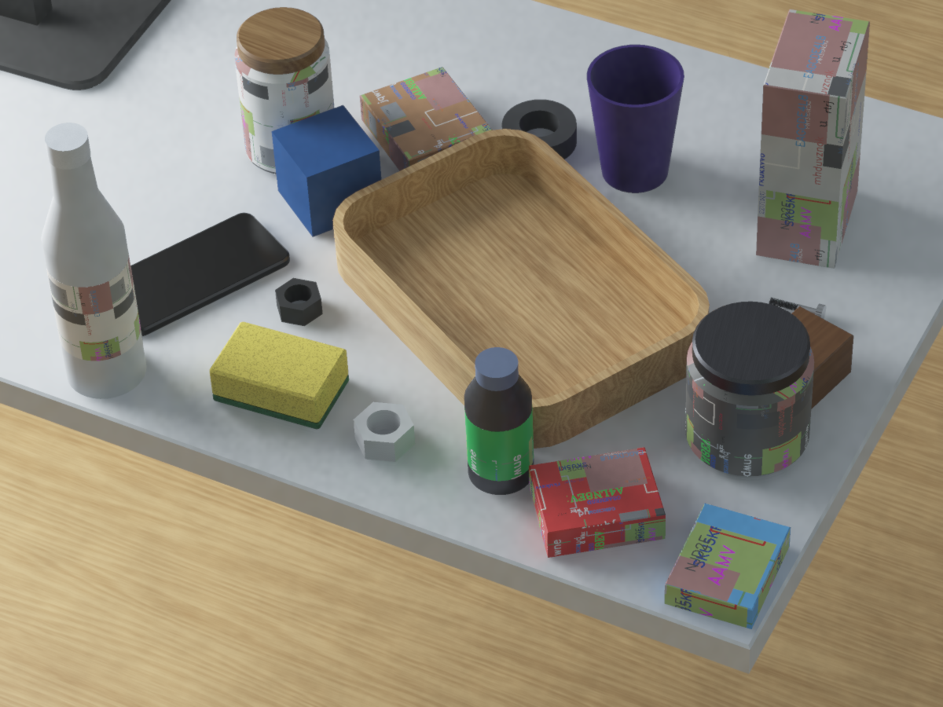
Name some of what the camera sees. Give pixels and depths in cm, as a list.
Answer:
- box [811,137]: 223.1 cm
- bolt [794,306]: 227.7 cm

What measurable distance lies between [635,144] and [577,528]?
372 mm

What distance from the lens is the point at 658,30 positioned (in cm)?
360.6

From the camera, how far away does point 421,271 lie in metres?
2.327

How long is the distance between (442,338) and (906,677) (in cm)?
87.6

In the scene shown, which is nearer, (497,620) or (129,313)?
(129,313)

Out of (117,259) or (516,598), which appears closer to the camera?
(117,259)

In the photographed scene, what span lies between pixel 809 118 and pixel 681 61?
296mm

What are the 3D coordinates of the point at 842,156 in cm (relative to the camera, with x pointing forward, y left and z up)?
(223.6, -27.3, 14.5)

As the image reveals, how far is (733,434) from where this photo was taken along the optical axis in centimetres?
213.4

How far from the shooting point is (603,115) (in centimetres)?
233.2

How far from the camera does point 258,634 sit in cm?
297.1

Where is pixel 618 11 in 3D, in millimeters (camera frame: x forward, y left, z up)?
(3633, -176, 410)

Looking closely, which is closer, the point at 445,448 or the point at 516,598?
the point at 445,448

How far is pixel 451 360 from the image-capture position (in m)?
2.212

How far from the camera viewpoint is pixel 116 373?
223.2 centimetres

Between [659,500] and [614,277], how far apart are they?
0.254 metres

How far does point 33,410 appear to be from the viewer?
2.273 m
